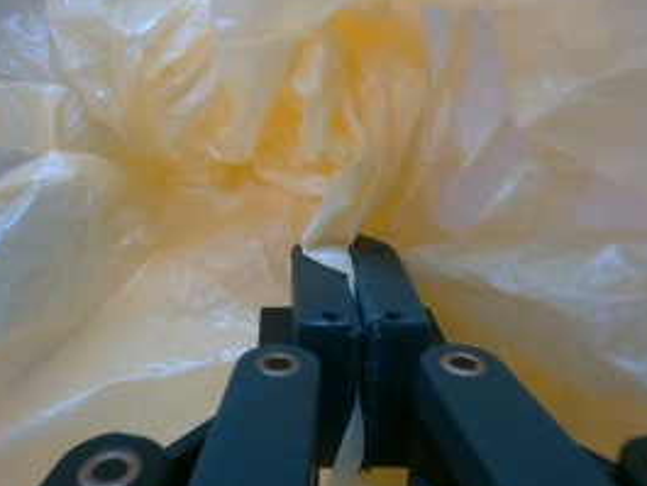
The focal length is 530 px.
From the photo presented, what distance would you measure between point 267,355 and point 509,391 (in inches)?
1.26

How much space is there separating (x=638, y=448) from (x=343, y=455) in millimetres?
45

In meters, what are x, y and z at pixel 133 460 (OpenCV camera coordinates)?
(-0.021, 0.024, 0.058)

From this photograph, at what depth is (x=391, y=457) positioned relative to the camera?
86 millimetres

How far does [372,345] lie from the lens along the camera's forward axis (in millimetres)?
83

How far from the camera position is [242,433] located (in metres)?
0.060

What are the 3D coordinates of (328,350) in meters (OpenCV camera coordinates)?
(0.001, 0.017, 0.084)

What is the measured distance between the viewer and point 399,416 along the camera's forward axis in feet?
0.276

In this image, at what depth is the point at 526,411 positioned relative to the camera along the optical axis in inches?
2.52

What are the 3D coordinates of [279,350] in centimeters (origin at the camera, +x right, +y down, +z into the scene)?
(-0.6, 1.5, 7.6)

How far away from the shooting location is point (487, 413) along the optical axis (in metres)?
0.063

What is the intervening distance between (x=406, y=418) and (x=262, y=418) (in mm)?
30

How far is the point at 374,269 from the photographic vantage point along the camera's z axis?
10.0cm

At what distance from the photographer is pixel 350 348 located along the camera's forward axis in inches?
3.33

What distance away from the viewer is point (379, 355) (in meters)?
0.082
